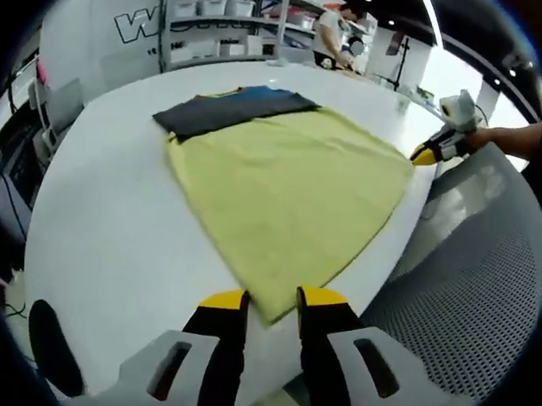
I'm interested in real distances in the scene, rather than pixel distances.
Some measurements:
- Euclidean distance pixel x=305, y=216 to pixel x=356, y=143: 20.1 centimeters
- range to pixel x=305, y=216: 17.5 centimeters
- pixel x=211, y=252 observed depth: 14.2 centimeters
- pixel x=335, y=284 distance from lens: 13.4 centimeters
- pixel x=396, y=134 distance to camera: 38.9 centimeters
